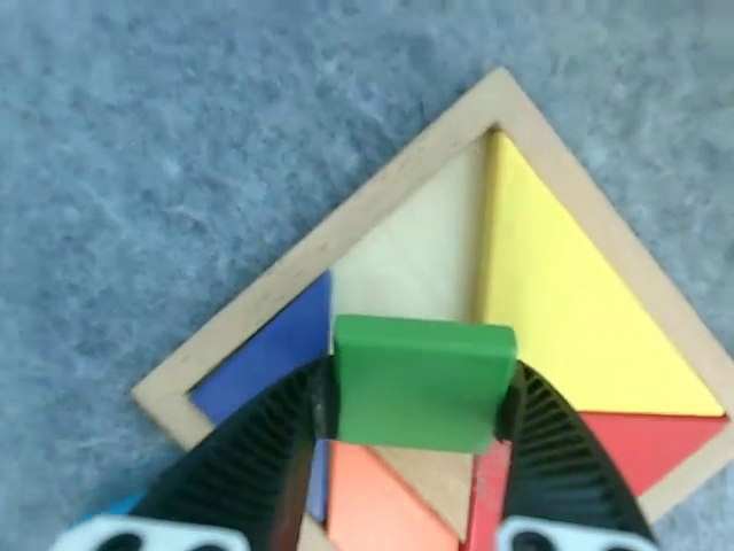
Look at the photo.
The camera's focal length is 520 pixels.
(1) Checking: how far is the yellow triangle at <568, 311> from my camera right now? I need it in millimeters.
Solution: 131
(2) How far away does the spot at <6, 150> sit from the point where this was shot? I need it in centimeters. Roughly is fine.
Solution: 12
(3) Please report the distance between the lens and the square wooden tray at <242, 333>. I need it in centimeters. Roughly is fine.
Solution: 13
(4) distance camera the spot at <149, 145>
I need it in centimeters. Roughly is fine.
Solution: 13
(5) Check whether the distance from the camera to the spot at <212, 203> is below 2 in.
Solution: nope
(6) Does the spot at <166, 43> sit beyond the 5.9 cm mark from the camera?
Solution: yep
